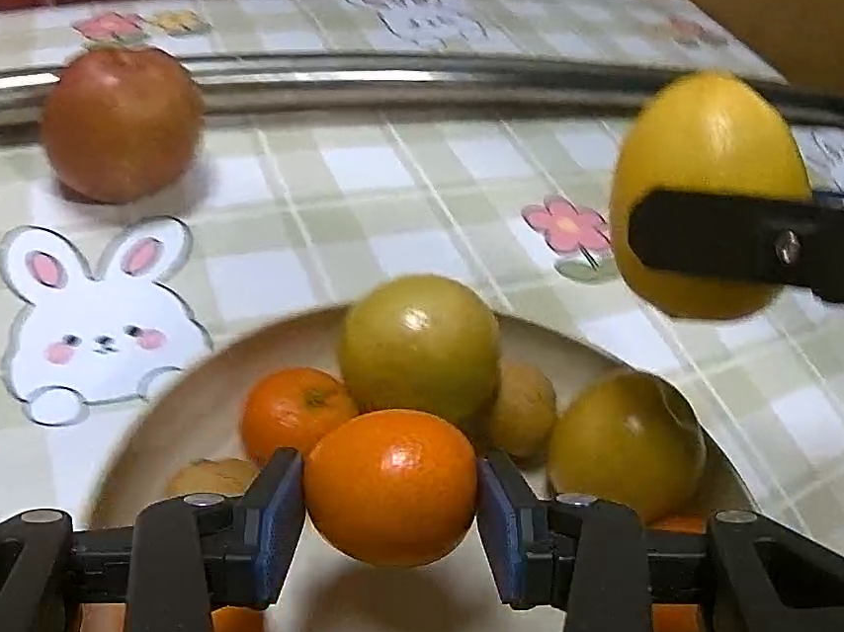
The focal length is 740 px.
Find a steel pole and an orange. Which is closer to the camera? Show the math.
Steel pole: pixel (402, 79), depth ≈ 33.7 cm
Orange: pixel (389, 486), depth ≈ 12.7 cm
Depths: 12.7 < 33.7
Answer: orange
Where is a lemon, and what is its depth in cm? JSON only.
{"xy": [707, 137], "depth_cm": 14.1}
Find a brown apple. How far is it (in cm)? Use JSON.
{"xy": [123, 136], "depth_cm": 24.2}
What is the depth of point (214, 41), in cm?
37.4
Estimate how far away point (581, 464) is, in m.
0.187
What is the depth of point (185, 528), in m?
0.092
